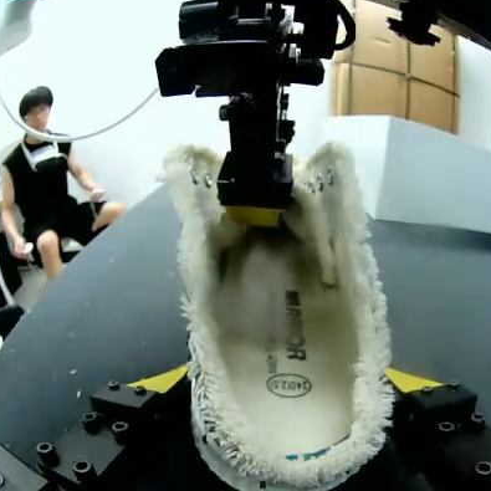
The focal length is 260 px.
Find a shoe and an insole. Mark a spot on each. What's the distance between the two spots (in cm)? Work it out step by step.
Shoe: at (284, 301), depth: about 13.7 cm
Insole: at (287, 332), depth: about 12.2 cm
Offset across the image: about 1.4 cm
Depth offset = 13.7 - 12.2 = 1.5 cm
Distance = sqrt(offset across the image^2 + depth offset^2) = sqrt(1.4^2 + 1.5^2) = 2.1 cm
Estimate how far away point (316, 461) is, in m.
0.07
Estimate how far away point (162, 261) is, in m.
0.22
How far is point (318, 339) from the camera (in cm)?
11.8
